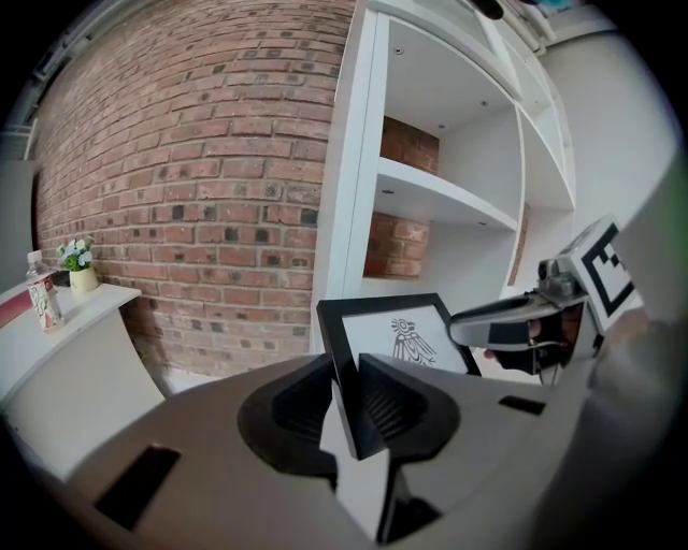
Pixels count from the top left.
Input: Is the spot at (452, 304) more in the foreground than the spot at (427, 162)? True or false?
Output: true
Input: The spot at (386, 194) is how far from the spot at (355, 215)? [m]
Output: 0.093 m
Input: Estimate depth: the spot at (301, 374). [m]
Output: 0.072 m
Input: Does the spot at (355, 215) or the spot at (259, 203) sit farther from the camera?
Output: the spot at (259, 203)
